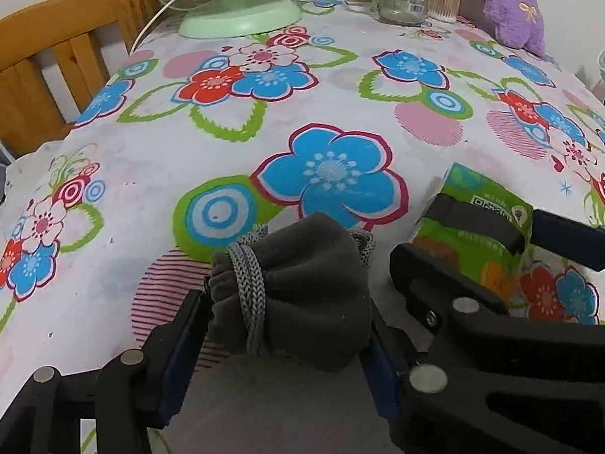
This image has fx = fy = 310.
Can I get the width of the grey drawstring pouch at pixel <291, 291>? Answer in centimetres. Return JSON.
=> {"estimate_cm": 5.0}
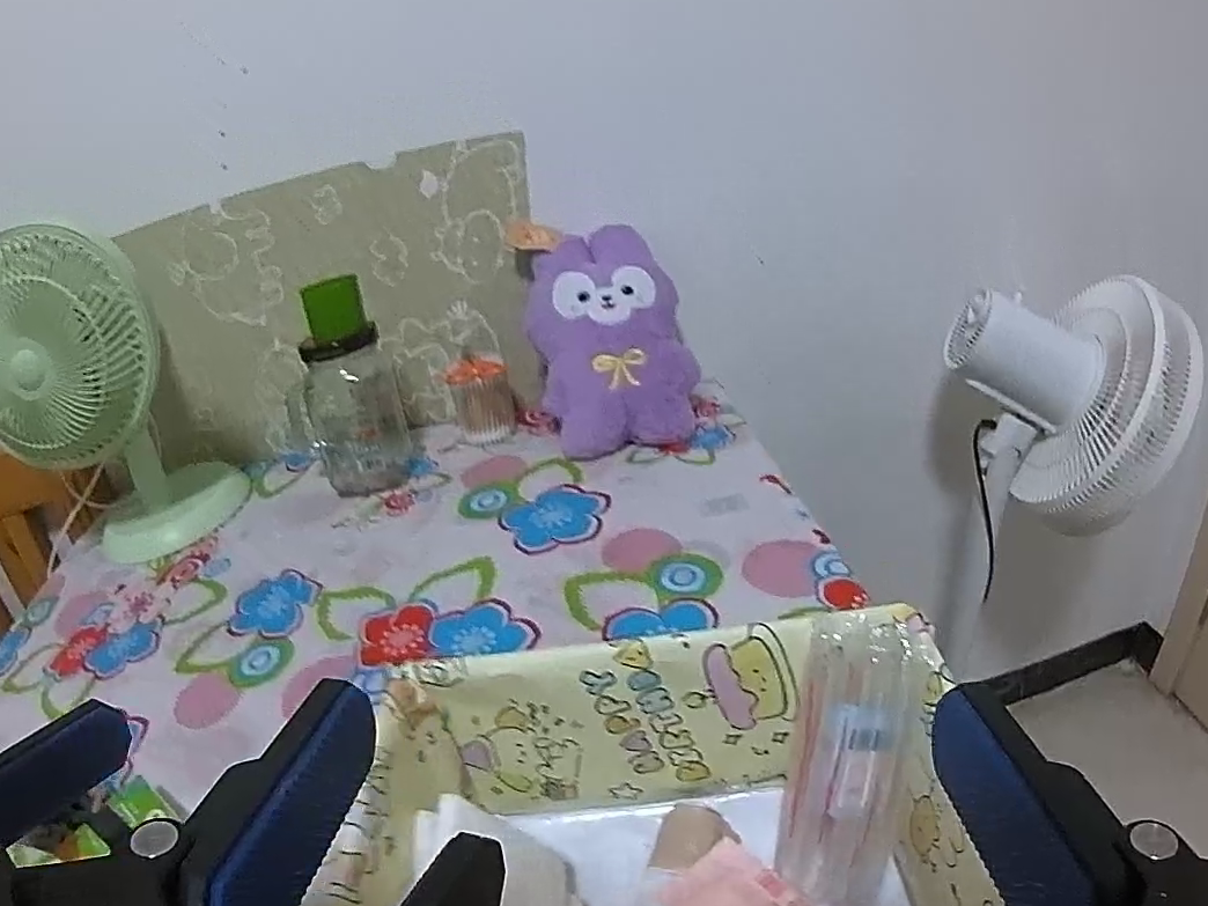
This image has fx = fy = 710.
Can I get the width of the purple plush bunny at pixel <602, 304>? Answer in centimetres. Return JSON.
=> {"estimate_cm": 11.9}
